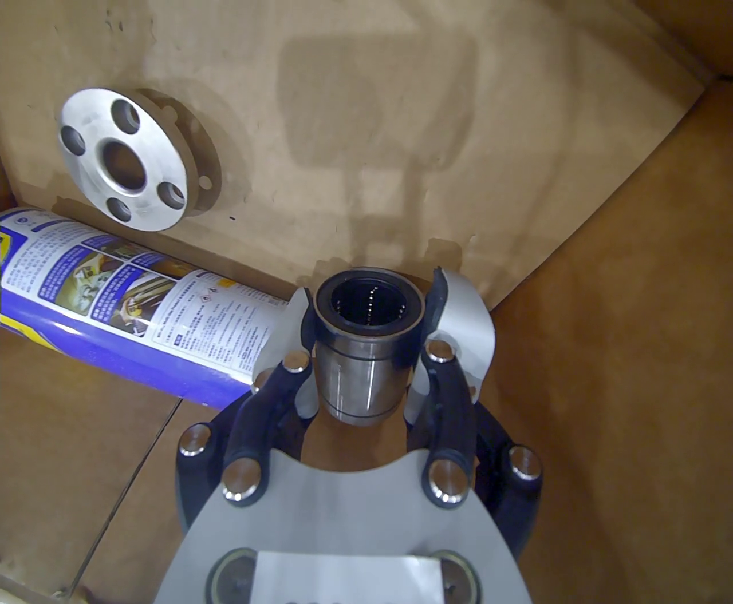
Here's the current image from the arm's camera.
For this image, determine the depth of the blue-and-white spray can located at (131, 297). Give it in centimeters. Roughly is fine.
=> Approx. 12 centimeters
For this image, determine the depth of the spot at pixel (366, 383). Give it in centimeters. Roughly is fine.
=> Approx. 11 centimeters
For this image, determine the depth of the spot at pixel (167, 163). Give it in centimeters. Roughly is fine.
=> Approx. 10 centimeters
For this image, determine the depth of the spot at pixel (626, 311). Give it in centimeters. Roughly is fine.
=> Approx. 8 centimeters
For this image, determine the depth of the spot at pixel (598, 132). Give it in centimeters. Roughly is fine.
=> Approx. 9 centimeters
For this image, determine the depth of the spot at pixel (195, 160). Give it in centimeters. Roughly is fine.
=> Approx. 12 centimeters
